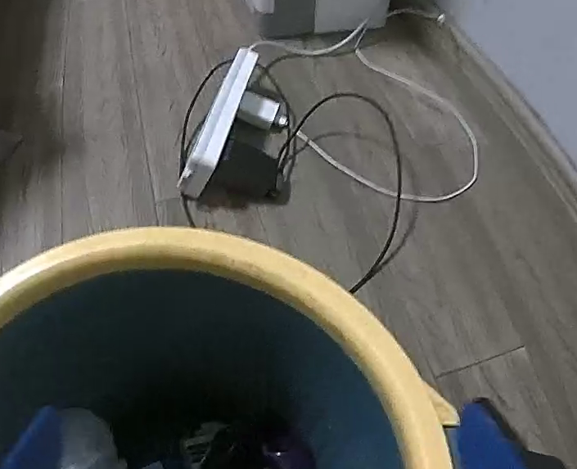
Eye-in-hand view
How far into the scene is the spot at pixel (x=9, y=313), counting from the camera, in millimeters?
Around 220 millimeters.
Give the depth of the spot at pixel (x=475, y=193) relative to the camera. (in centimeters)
Around 62.0 centimeters.
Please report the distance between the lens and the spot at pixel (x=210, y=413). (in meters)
Around 0.373 meters.
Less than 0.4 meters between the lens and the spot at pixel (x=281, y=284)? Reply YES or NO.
YES.
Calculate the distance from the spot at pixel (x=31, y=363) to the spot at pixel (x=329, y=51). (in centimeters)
Around 68.9 centimeters.
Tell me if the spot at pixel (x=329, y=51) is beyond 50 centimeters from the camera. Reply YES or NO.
YES.
